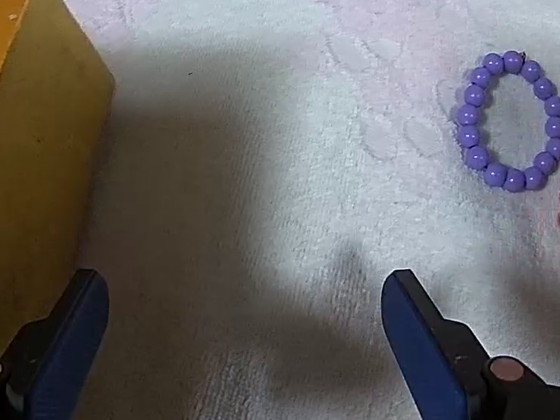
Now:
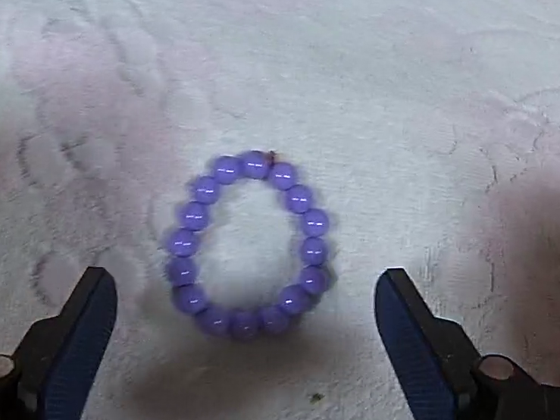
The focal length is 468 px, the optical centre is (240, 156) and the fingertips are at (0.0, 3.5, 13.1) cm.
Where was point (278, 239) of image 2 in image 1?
[530, 118]
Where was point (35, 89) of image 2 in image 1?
out of view
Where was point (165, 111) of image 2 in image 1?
[440, 19]
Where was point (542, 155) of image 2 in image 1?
out of view
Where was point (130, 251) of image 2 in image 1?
[429, 121]
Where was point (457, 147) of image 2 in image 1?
out of view
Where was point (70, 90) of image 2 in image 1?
[359, 0]
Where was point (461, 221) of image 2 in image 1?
out of view
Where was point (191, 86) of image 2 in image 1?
[454, 4]
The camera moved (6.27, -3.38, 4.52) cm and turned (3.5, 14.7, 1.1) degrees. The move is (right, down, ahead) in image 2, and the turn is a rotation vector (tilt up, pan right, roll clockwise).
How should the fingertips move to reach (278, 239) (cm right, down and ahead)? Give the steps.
In image 1: (530, 118)
Lens distortion: too large to triangulate
Depth ~ 14.7 cm
Right of the camera = (x - centre x) * depth / focal length = (278 - 240) * 14.7 / 468 = 1.2 cm
Down from the camera = (y - centre y) * depth / focal length = (239 - 156) * 14.7 / 468 = 2.6 cm
From the fingertips = (right, down, depth) - fingertips = (1.2, 2.6, 14.7) - (0.0, 3.5, 13.1) = (1.2, -0.9, 1.6) cm
Between the fingers? no
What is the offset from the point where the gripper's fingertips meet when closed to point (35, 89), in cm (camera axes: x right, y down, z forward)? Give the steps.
In image 1: out of view, so can't triangulate
Depth ~ 16.5 cm
Right of the camera ~ -7.9 cm
Down from the camera ~ -2.6 cm
From the fingertips = (right, down, depth) - fingertips = (-7.9, -2.6, 16.5) - (0.0, 3.5, 13.1) = (-7.9, -6.1, 3.4) cm
Between the fingers? no
